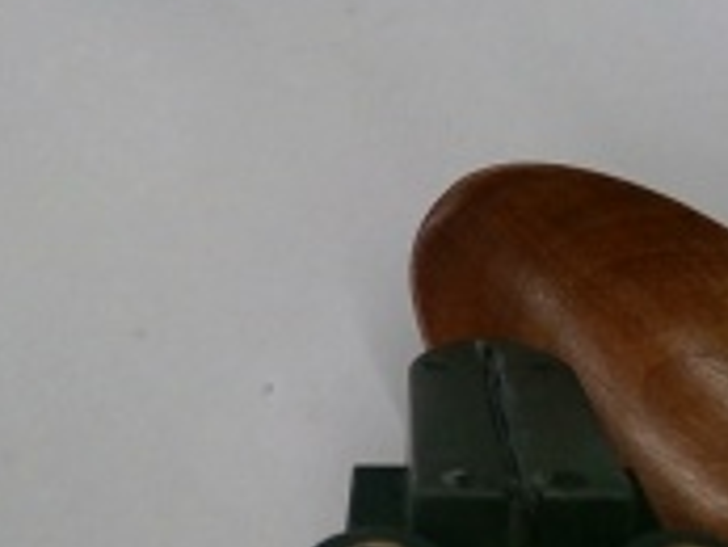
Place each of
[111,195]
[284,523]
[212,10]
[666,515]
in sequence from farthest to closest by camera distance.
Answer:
1. [212,10]
2. [111,195]
3. [284,523]
4. [666,515]

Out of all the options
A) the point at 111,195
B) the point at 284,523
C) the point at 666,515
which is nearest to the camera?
the point at 666,515

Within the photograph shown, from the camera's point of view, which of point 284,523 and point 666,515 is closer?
point 666,515

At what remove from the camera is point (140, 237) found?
0.14m

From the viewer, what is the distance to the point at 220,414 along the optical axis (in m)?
0.13

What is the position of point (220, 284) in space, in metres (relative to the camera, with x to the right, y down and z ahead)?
(-0.021, 0.002, 0.138)

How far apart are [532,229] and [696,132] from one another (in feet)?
0.16

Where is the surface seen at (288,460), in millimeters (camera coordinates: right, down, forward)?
(-10, 25, 121)

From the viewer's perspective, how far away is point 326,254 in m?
0.14

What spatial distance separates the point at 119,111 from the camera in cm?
16.1

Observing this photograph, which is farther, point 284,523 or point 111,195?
point 111,195

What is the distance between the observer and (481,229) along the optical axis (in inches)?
4.23

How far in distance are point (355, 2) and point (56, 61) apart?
0.06m

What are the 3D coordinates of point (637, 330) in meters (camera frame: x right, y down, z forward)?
(0.030, 0.006, 0.099)

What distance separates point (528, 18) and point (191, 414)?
0.09m

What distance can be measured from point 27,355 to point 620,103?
0.323 feet

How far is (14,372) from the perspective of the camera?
13.5 cm

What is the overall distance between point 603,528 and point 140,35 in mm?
133

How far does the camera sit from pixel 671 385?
9.7cm

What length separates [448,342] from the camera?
0.10 meters

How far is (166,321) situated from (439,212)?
0.158 ft

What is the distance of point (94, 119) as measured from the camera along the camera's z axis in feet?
0.53

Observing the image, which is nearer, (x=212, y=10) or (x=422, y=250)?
(x=422, y=250)
